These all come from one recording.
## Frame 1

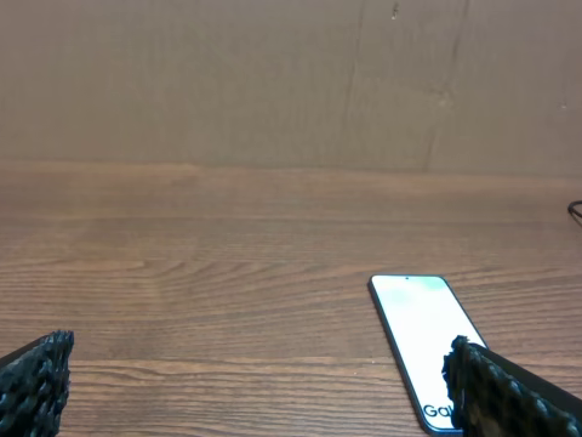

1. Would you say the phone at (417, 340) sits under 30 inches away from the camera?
Yes
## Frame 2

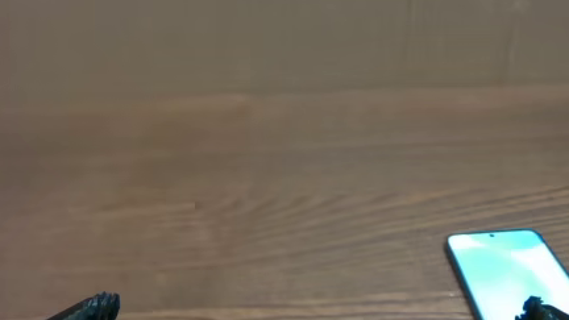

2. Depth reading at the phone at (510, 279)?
It's about 11.2 inches away.
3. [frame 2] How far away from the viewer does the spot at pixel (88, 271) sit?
Depth: 13.1 inches.
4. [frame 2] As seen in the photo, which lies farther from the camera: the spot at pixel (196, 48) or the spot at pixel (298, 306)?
The spot at pixel (196, 48), it's more distant.
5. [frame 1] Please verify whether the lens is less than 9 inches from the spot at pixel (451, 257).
No
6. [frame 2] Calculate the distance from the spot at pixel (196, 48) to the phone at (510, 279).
About 17.9 inches.
